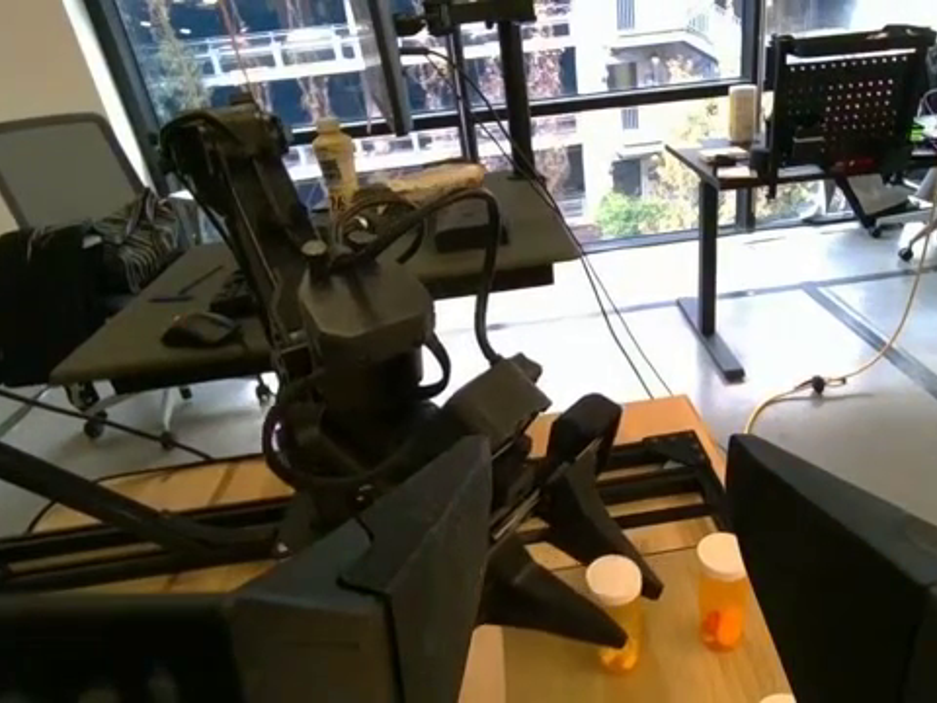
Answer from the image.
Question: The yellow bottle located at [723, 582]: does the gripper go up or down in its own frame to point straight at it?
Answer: down

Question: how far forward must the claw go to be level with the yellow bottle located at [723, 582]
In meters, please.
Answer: 0.157m

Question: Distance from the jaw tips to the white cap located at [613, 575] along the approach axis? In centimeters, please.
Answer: 15.4cm

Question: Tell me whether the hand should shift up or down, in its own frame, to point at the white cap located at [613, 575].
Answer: down

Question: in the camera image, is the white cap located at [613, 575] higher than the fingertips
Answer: no

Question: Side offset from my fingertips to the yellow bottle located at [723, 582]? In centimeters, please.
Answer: right: 7.0cm

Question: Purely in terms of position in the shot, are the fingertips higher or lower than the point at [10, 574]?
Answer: higher

